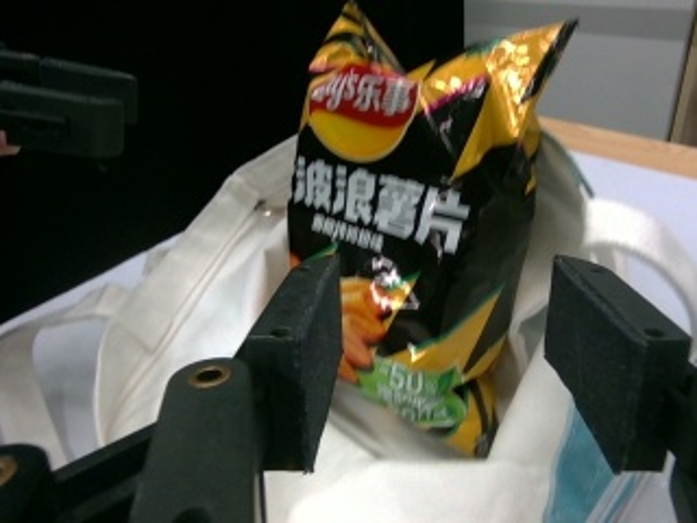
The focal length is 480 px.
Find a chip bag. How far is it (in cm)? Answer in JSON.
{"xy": [412, 201], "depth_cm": 19.7}
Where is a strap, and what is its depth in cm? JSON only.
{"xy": [18, 397], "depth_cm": 28.8}
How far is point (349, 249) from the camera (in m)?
0.214
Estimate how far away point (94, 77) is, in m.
0.225
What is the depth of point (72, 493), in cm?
6.1
